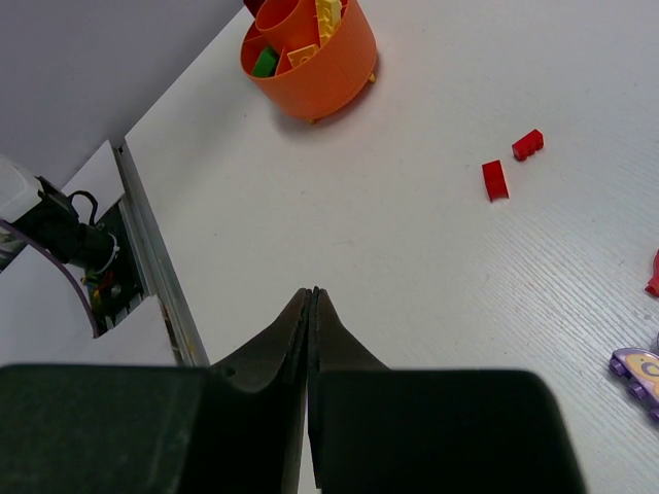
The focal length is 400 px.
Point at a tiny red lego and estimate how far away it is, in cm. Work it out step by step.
Location: (531, 143)
Edges: (514, 154), (542, 136)
Size in the image = sqrt((542 - 514)^2 + (154 - 136)^2) = 33 px
Actual size ≈ 2.7 cm
Distance from the camera = focal length * actual size / size in the image = 400 * 2.7 / 33 = 32.7 cm
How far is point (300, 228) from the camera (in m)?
0.46
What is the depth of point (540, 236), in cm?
32.7
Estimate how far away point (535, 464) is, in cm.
2.9
